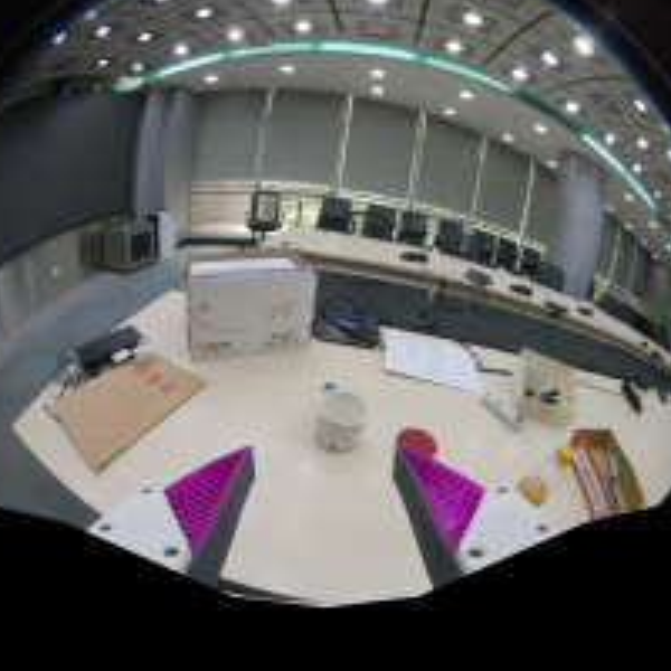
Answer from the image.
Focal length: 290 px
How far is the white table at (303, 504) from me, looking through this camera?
0.41 m.
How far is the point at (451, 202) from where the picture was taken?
4.88 m.
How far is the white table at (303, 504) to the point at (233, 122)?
5.65 m.
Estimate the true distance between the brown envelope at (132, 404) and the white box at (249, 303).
0.36 m.
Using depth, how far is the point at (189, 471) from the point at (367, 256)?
1.81 m.
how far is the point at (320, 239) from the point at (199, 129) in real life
4.09 m.
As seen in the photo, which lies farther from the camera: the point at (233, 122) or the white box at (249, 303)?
The point at (233, 122).
